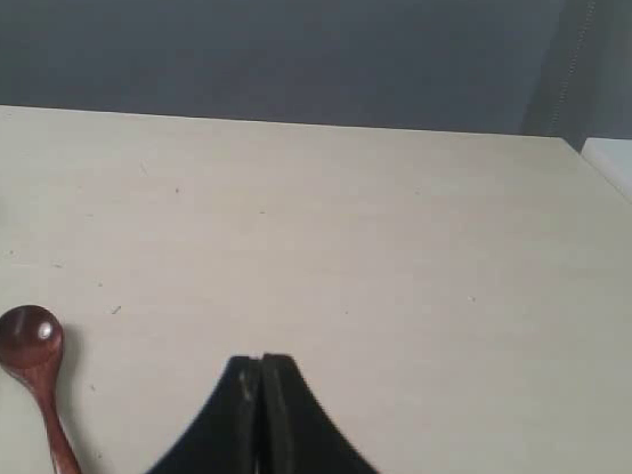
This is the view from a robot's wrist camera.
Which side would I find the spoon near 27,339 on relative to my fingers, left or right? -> Left.
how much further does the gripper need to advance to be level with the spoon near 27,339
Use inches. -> 8.0 in.
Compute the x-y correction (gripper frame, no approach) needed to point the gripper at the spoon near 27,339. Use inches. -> Left: 5.6 in and down: 4.0 in.
